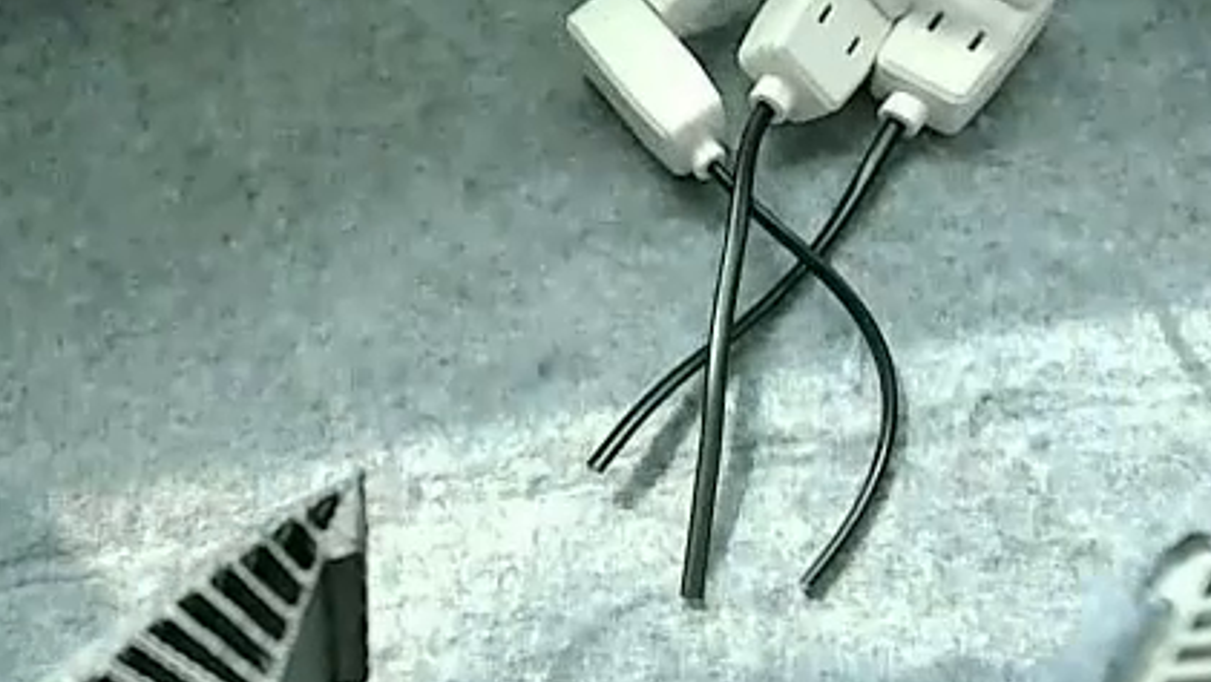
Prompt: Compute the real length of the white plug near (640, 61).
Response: 5.6 centimetres

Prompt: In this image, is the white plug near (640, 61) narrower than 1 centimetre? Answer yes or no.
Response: no

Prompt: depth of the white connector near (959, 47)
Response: 33.9 centimetres

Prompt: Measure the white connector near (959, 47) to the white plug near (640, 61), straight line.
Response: 8.2 centimetres

